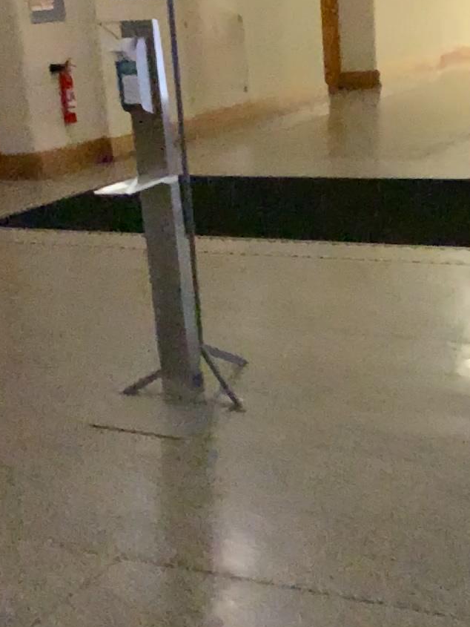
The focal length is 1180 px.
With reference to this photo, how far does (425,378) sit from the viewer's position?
423 centimetres

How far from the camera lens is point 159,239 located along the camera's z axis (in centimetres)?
408

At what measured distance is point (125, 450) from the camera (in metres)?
3.84

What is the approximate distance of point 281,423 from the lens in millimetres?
3944

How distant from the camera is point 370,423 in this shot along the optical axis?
388cm
